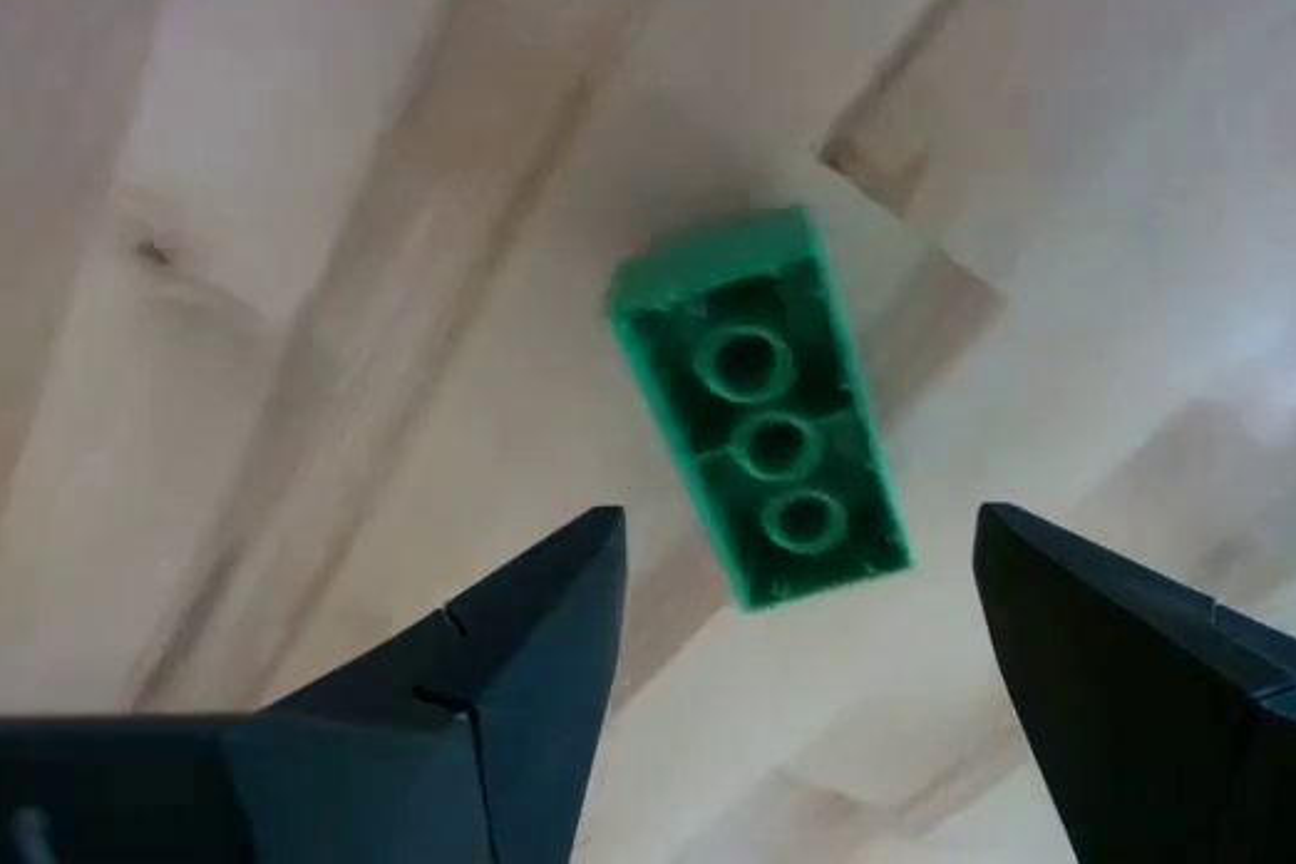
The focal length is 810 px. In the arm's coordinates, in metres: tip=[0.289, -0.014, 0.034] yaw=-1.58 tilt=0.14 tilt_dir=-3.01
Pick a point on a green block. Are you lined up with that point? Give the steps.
Green block: pixel (731, 326)
Spot straight below the gripper: (810, 476)
Offset right in the picture ≈ -0.011 m
Offset up in the picture ≈ 0.025 m
Picture right, in the arm's axes = (cos(yaw), sin(yaw)) = (cos(-1.58), sin(-1.58)) = (-0.009, -1.000)
Picture up, in the arm's axes = (-sin(yaw), cos(yaw)) = (1.000, -0.009)
Move = offset right × picture right + offset up × picture up = -0.011 × (-0.009, -1.000) + 0.025 × (1.000, -0.009) = (0.025, 0.011) m
Target = tip + move = (0.289, -0.014) + (0.025, 0.011) = (0.314, -0.003) m
Length of the move = √(0.025² + 0.011²) = 0.027 m
Lined up (within 0.02 m)? 0.027 ≥ 0.02, so no
